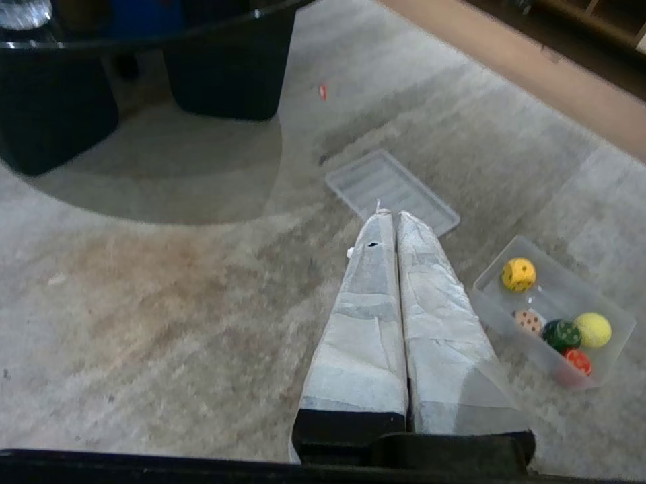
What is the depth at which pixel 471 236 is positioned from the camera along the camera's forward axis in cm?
94.0

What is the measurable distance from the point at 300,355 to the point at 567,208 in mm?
740

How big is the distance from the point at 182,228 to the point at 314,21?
35.58 inches

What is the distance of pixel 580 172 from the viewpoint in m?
1.105

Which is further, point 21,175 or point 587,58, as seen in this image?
point 587,58

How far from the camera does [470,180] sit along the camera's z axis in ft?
3.430

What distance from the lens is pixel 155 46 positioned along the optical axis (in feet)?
1.727

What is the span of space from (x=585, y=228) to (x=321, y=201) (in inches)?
24.57

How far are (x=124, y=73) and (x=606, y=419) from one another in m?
1.315

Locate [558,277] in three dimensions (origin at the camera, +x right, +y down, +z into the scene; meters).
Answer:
(0.465, 0.072, 0.828)

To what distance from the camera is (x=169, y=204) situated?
92.4 centimetres

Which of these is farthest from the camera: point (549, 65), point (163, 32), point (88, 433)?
point (549, 65)

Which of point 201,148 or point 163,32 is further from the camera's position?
point 201,148

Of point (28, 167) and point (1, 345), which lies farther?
point (28, 167)

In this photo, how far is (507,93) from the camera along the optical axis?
129.0 cm

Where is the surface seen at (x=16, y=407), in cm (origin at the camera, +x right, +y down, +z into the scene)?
(-45.8, 24.8, 67.7)

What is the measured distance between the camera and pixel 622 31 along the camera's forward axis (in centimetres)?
133.1

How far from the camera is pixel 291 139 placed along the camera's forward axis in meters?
1.076

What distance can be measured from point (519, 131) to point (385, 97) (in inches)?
15.15

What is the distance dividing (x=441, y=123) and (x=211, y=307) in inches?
30.53

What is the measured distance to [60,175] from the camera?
949 mm

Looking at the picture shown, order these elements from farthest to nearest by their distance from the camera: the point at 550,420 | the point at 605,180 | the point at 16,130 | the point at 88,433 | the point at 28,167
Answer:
1. the point at 605,180
2. the point at 28,167
3. the point at 16,130
4. the point at 550,420
5. the point at 88,433

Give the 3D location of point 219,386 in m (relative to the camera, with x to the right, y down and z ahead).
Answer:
(-0.168, 0.236, 0.714)
